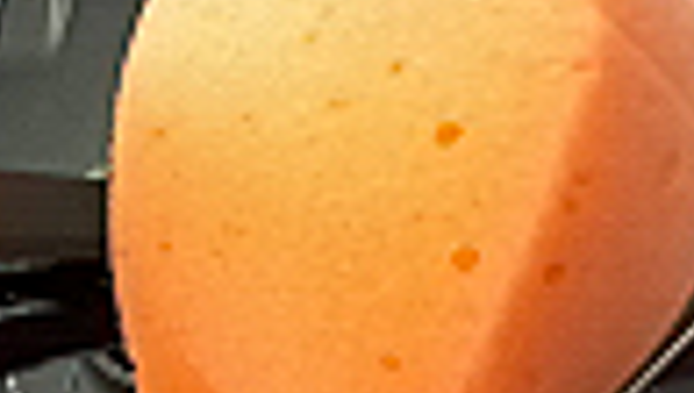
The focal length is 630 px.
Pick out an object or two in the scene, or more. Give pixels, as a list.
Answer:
- small orange-red soft sponge [432, 203]

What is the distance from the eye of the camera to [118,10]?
0.562 meters

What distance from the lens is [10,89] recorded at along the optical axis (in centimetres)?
59.3

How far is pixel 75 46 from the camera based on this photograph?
22.53 inches

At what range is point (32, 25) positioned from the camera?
592mm
